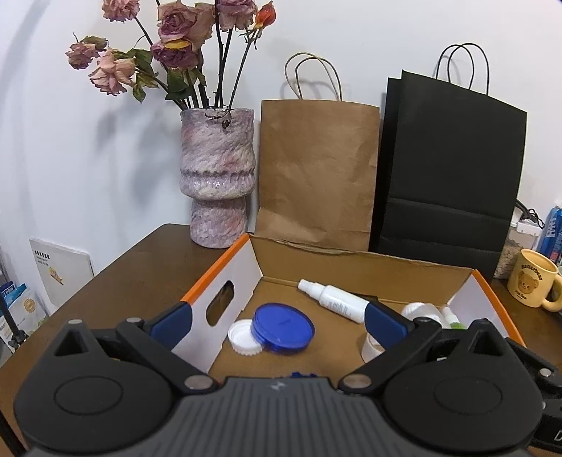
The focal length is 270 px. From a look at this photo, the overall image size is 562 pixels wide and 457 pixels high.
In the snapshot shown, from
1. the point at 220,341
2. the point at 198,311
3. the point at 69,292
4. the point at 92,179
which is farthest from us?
the point at 69,292

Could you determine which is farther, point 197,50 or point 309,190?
point 309,190

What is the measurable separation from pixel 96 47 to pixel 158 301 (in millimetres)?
460

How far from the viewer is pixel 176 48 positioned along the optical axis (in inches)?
10.39

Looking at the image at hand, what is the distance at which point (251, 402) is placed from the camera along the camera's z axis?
5.1 cm

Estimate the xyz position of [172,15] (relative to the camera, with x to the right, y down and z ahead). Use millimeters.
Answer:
(-133, -265, 237)

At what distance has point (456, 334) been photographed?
0.079 metres

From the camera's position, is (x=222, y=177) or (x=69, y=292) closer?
(x=222, y=177)

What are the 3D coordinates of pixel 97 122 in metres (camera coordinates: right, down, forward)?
(-0.462, -0.273, 0.533)

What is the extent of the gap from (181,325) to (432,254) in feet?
1.357

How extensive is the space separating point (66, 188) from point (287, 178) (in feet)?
2.207

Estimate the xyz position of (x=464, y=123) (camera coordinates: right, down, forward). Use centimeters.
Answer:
(28.3, -16.4, 32.5)

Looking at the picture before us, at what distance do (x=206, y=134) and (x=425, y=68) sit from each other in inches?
16.30

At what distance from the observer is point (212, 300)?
0.270m

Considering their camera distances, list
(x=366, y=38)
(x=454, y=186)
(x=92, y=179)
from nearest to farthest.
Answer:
1. (x=454, y=186)
2. (x=366, y=38)
3. (x=92, y=179)

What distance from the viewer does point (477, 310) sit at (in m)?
0.258

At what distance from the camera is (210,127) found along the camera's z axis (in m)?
0.379

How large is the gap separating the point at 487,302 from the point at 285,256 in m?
0.274

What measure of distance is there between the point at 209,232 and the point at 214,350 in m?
0.248

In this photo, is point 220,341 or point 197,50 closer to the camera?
point 220,341

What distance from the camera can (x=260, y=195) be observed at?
0.492 metres

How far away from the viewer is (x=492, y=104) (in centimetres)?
30.0

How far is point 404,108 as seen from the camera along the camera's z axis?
34.0 cm
